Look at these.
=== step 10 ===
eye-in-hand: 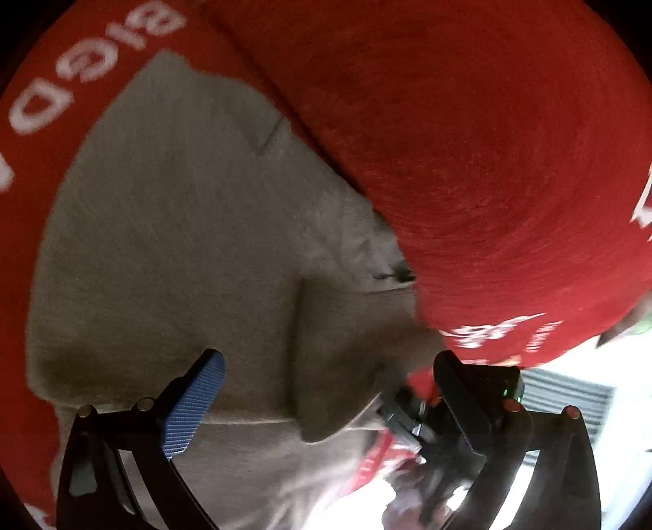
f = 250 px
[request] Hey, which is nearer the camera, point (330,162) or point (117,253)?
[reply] point (117,253)
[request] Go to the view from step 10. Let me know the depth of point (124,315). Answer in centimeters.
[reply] 12.5 cm
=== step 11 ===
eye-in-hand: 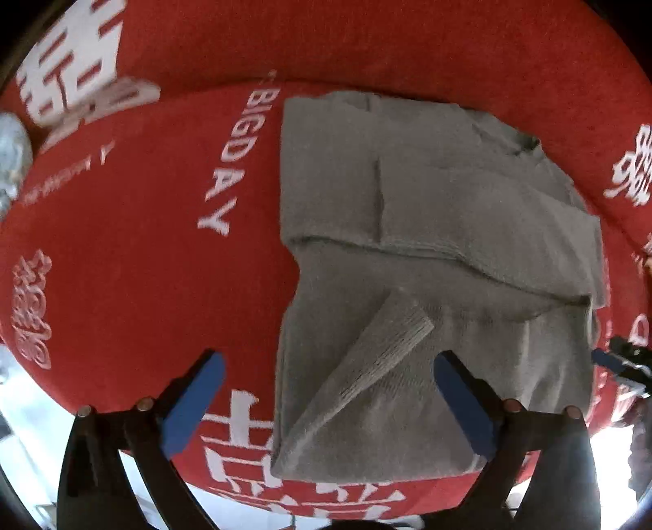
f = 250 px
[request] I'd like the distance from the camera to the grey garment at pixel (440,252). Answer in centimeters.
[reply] 18.9 cm
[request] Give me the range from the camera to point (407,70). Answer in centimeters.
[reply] 19.3 cm
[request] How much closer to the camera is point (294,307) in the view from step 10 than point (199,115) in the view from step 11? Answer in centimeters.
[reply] 3.4 cm
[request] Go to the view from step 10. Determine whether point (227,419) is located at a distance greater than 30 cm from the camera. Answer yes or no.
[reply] no
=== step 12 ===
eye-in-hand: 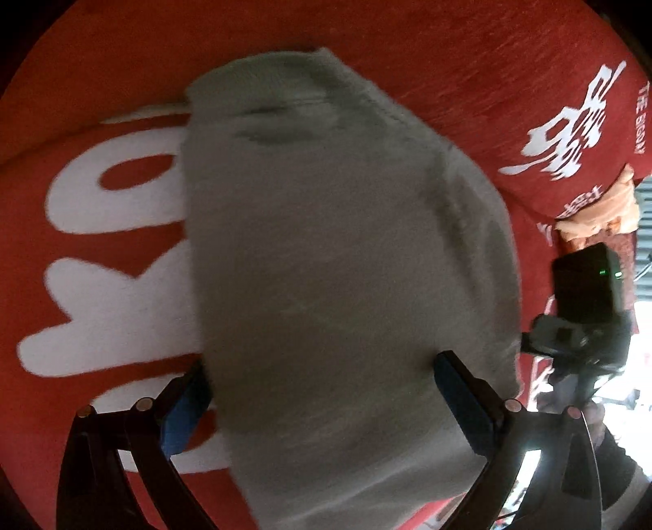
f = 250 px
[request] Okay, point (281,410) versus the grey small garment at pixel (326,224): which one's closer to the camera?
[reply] point (281,410)
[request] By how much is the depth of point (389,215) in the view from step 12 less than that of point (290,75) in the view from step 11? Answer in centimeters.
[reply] 8.9 cm
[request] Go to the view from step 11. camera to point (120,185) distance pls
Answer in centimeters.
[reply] 24.7 cm
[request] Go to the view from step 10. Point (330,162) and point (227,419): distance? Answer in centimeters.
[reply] 23.4 cm
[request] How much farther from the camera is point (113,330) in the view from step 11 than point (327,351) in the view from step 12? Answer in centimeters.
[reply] 11.3 cm
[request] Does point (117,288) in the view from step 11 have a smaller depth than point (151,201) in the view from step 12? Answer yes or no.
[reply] no
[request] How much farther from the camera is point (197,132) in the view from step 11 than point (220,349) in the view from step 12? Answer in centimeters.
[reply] 15.0 cm
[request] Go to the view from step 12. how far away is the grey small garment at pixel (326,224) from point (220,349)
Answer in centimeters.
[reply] 7.9 cm
